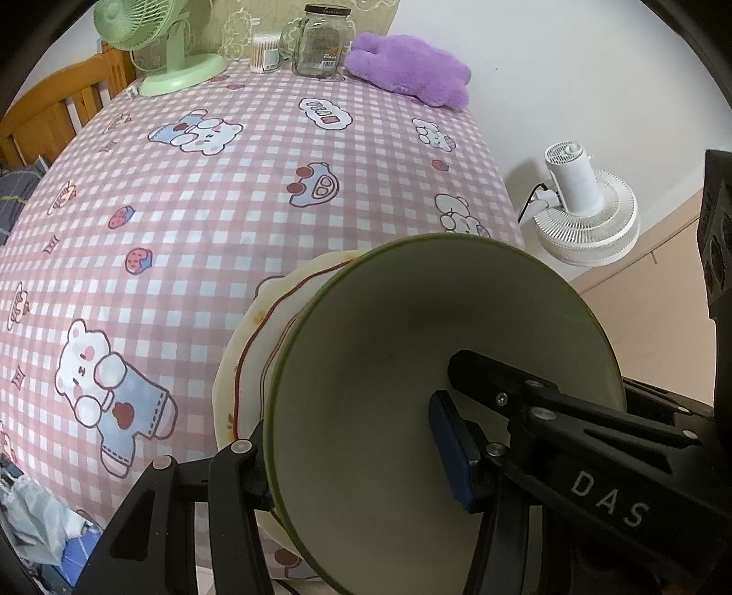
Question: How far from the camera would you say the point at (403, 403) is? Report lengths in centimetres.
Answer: Maybe 11.7cm.

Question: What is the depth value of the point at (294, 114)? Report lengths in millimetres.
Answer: Estimated at 277mm.

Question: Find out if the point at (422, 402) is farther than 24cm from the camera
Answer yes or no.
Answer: No

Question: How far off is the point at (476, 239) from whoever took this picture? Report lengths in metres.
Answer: About 0.091m.

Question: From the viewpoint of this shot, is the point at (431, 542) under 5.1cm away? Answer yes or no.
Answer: No

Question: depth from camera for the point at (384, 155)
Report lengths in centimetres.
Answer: I'd estimate 28.6cm.

